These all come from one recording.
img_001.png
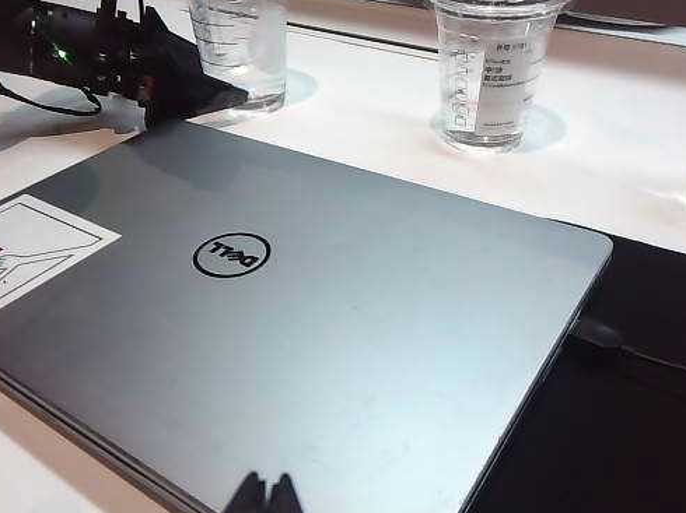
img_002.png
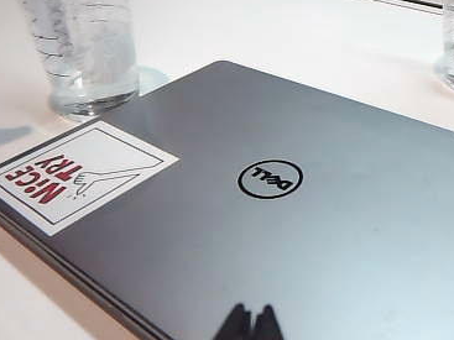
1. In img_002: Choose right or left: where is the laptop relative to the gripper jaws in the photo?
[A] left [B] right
B
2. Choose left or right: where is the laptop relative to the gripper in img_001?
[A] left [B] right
A
